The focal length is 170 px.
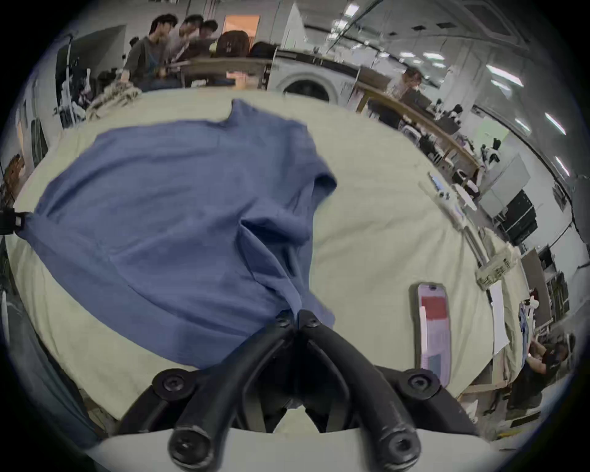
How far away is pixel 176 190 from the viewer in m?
0.186

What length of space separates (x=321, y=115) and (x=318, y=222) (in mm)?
483

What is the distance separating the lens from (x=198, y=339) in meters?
0.105

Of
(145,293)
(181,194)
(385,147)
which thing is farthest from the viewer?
(385,147)

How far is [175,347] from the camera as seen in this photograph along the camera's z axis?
0.097m

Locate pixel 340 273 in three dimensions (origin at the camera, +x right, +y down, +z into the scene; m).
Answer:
(0.050, 0.041, 0.183)

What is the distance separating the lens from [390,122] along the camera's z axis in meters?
1.450

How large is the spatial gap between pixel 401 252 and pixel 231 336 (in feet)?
0.778

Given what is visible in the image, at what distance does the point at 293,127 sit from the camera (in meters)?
0.318

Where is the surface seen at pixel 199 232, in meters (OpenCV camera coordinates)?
(-0.093, -0.003, 0.155)

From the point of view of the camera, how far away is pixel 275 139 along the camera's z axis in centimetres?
29.5

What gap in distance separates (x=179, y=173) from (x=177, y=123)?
21.9cm

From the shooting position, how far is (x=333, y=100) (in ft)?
3.211

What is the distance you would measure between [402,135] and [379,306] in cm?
100.0

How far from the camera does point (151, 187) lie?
17.8 cm

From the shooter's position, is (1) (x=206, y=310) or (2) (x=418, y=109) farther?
(2) (x=418, y=109)

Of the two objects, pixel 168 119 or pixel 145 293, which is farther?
pixel 168 119

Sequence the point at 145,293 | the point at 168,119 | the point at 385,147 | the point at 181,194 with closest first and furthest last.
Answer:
the point at 145,293 → the point at 181,194 → the point at 168,119 → the point at 385,147

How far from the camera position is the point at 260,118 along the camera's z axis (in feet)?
1.033

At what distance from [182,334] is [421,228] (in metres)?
0.380

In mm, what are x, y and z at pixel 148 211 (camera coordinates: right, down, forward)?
(-174, -30, 159)

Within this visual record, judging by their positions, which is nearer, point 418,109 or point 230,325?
point 230,325

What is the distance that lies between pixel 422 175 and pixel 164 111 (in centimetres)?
84.9
